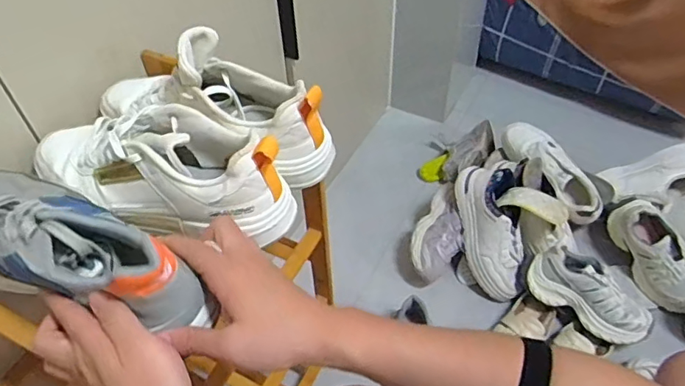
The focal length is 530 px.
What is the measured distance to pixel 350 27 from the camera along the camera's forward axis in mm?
1528

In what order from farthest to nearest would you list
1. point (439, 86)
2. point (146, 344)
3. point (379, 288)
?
point (439, 86) → point (379, 288) → point (146, 344)

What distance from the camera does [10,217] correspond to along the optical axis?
16.47 inches

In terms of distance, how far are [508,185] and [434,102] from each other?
53.6cm

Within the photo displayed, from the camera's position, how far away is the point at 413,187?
4.719 ft

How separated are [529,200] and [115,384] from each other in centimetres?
94.0

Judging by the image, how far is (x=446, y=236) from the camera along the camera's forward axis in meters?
1.20

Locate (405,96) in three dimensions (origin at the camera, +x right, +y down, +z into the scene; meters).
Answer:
(0.193, -0.294, 1.624)

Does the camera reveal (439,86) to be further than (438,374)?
Yes

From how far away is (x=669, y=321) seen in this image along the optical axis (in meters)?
1.15

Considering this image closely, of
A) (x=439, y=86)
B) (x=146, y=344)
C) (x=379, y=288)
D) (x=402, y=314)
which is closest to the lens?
(x=146, y=344)

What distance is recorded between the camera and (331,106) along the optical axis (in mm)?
1707

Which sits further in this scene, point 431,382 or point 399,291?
point 399,291

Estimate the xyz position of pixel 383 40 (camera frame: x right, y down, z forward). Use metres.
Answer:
(0.118, -0.438, 1.528)

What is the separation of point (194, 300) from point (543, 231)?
930 millimetres

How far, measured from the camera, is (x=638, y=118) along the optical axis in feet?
5.23

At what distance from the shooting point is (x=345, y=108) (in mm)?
1708

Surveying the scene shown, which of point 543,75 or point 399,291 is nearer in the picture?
point 399,291

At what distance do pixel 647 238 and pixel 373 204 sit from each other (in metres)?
0.62

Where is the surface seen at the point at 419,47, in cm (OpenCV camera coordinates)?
(21.9, -41.3, 150.7)

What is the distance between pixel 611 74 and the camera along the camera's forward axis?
4.921 feet

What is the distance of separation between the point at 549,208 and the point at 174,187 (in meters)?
0.87

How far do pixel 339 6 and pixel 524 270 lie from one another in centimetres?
87.0
